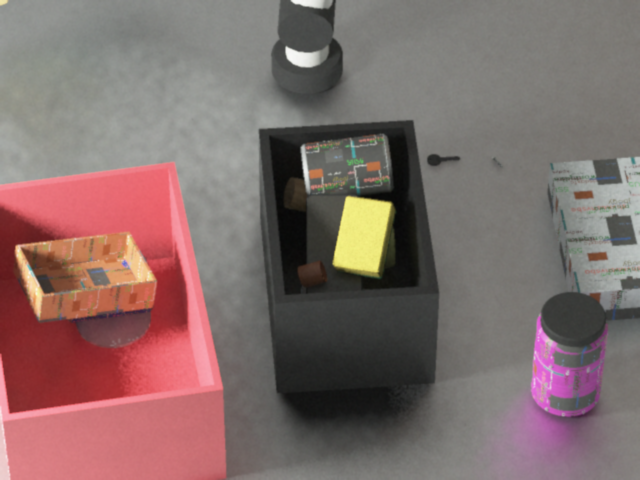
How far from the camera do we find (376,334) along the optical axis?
339.3 centimetres

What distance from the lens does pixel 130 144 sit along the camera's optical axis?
12.331ft

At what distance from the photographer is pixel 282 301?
3338 mm

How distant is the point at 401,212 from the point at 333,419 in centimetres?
35.6

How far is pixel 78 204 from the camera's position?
350.9 centimetres

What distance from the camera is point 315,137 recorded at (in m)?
3.54

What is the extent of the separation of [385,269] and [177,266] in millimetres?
271

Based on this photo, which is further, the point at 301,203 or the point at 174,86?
the point at 174,86

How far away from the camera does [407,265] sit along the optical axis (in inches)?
141.88

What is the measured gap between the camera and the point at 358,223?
3.44m

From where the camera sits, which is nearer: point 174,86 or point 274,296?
point 274,296

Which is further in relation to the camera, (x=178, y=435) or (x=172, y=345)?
(x=172, y=345)

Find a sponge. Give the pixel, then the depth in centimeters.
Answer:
[364, 237], 343.3 centimeters

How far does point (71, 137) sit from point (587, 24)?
75.4 centimetres

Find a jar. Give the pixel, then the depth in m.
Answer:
(569, 354), 3.342 m

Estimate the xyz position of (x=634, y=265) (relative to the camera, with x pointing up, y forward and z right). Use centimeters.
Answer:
(-3.3, 352.8, 40.2)

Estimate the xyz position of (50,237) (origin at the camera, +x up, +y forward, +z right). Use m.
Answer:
(0.003, 3.543, -0.346)

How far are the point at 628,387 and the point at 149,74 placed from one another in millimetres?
844

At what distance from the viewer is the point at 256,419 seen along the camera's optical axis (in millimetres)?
3432
